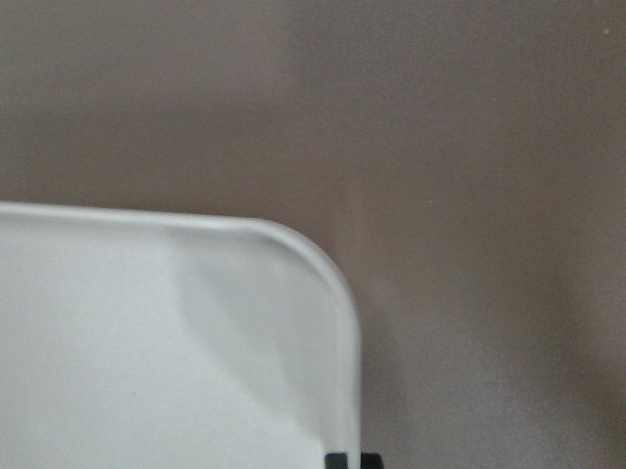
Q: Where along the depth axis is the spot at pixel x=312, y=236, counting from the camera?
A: roughly 9.3 inches
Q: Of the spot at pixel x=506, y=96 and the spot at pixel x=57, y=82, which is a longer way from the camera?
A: the spot at pixel x=57, y=82
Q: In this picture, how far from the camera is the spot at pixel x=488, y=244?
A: roughly 8.5 inches
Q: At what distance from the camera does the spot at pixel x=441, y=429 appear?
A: roughly 9.6 inches
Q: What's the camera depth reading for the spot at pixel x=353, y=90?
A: roughly 8.4 inches
